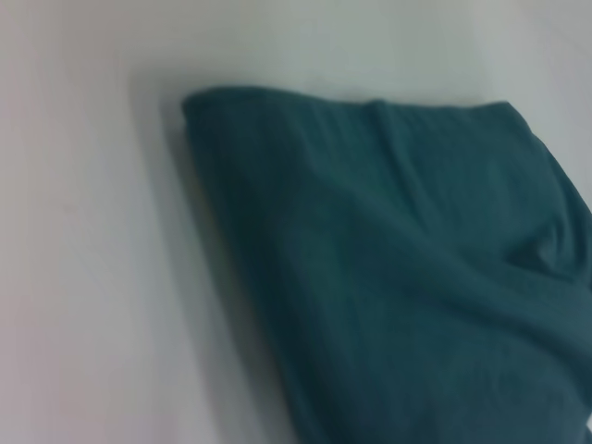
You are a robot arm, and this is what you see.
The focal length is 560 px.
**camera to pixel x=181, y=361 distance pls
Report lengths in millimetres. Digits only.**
208

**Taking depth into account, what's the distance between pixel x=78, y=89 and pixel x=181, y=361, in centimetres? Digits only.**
11

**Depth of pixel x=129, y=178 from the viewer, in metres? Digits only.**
0.21

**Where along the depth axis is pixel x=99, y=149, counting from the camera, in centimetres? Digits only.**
20

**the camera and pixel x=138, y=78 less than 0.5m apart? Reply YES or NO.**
YES

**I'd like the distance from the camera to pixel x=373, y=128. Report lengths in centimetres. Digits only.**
32

